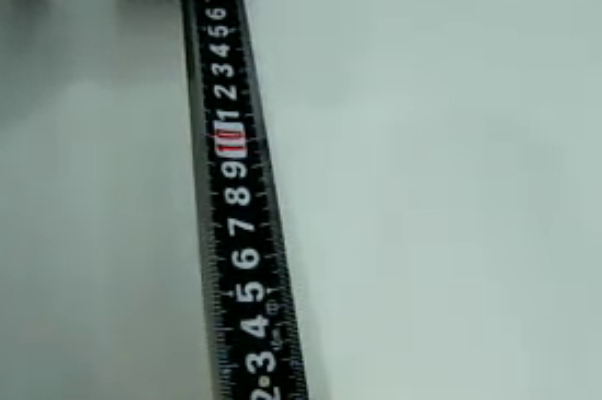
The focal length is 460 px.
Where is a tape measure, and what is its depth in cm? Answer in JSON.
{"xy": [255, 339], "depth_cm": 11.5}
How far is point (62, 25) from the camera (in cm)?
18.8
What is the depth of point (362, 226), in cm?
15.1
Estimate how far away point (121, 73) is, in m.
0.175
